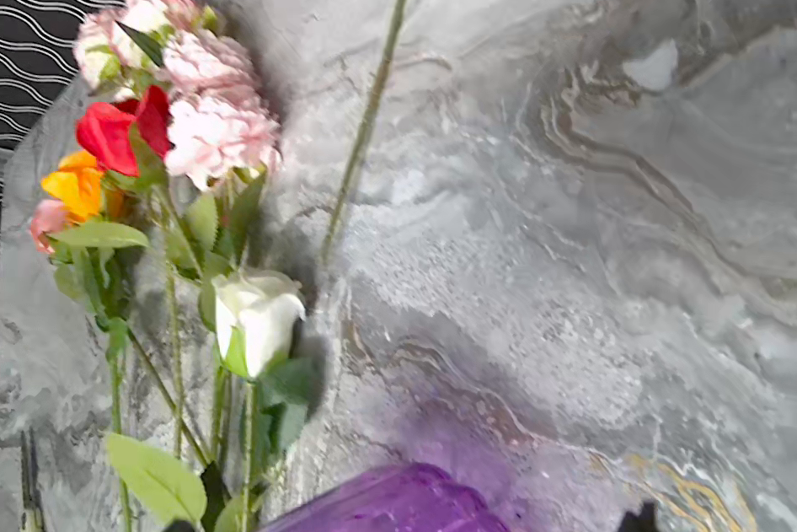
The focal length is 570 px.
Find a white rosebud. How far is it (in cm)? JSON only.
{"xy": [259, 298], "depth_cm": 30.6}
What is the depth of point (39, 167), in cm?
69.0
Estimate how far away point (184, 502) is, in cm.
32.5
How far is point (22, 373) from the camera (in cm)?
63.3
